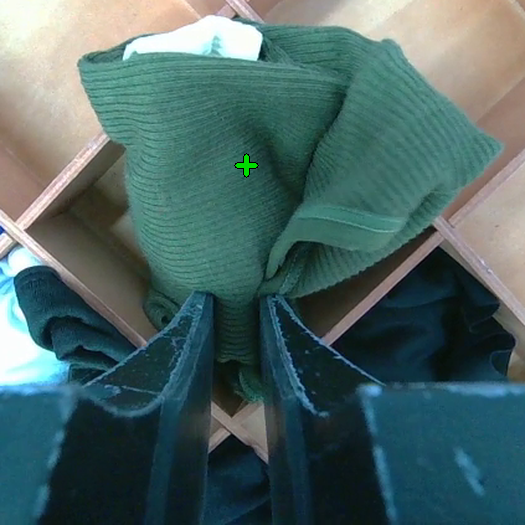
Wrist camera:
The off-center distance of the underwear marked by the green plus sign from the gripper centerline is 0.3 cm right.
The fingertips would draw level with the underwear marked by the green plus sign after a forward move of 0.7 cm.
